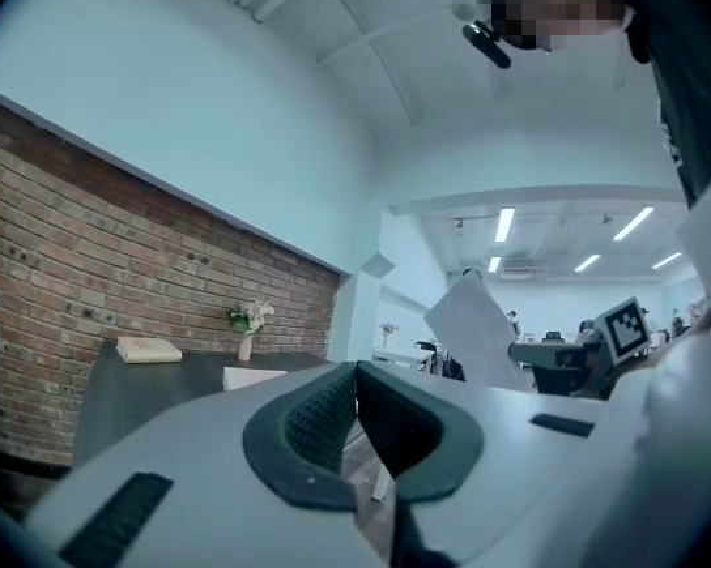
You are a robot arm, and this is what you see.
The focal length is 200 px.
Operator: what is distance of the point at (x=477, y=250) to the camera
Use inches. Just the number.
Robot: 164.4
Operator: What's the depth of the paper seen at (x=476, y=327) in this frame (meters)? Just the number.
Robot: 0.259
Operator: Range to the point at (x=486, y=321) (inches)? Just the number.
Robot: 10.2
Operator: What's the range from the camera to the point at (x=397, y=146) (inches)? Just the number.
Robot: 70.1
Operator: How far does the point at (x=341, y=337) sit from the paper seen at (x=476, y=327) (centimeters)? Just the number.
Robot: 139.4
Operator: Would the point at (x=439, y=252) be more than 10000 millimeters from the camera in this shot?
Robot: no
